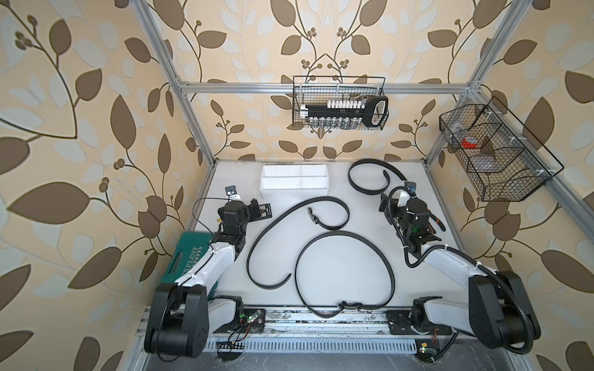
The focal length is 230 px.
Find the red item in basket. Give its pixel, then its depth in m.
(471, 145), 0.833 m
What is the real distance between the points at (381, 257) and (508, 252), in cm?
42.0
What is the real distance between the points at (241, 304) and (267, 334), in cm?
15.4
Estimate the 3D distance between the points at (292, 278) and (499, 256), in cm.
74.7
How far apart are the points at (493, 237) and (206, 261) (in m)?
0.980
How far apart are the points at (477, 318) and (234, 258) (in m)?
0.564
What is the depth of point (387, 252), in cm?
90.4
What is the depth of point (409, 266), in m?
0.619
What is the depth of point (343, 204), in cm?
103.4
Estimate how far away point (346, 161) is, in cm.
123.3
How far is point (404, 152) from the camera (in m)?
1.226
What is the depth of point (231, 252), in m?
0.603
